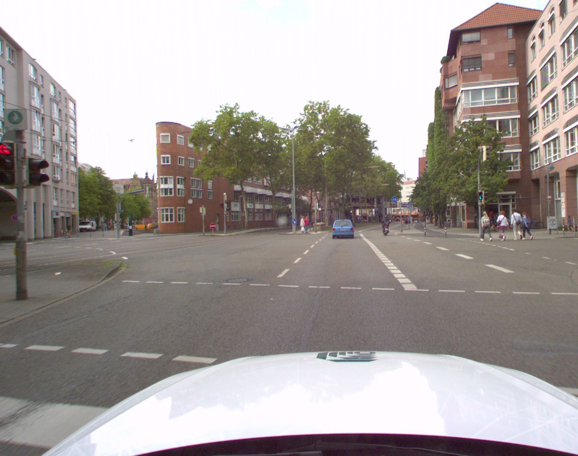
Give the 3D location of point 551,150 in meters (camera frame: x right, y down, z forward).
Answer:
(23.27, -6.79, 28.63)

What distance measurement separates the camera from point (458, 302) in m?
5.96

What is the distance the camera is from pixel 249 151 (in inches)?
1986

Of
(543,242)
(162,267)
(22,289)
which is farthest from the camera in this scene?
(543,242)

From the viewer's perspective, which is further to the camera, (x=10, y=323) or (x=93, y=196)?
(x=93, y=196)

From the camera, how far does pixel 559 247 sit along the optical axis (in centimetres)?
1375

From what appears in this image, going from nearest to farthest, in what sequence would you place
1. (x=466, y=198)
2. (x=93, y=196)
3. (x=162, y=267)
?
(x=162, y=267) → (x=466, y=198) → (x=93, y=196)

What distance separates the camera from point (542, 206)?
103 feet

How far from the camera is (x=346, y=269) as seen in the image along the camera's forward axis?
1025cm

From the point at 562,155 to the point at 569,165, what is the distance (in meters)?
1.85

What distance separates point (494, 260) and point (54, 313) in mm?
11074

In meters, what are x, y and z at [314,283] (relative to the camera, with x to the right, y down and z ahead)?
(0.64, 1.24, 8.27)

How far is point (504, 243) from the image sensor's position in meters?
16.0

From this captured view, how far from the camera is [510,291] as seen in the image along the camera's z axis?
21.4 feet

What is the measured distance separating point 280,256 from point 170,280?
18.4 feet

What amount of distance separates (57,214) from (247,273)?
4837 cm

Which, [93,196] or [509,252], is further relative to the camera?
[93,196]

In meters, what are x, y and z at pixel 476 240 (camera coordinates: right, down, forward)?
(10.75, 0.70, 19.28)

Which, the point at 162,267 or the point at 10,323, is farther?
the point at 162,267

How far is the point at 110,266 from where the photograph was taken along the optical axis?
39.0 ft

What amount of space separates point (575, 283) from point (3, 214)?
2271 inches

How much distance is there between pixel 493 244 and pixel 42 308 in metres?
16.3

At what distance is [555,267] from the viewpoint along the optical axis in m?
8.96
